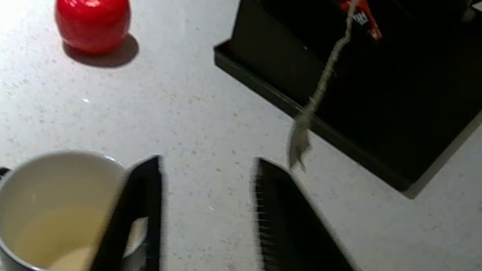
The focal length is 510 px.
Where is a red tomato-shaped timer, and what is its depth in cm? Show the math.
Position in the image: (93, 2)
Edge pixels: (55, 8), (130, 19)
Size in pixels = √((130 − 55)² + (19 − 8)²) = 76 px
True size ≈ 7.2 cm
Distance = focal length × true size / size in pixels = 510 × 7.2 / 76 = 48.3 cm
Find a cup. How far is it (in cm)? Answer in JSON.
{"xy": [51, 197], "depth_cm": 32.8}
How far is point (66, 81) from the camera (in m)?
0.501
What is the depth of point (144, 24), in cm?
57.1
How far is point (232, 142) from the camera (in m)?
0.478
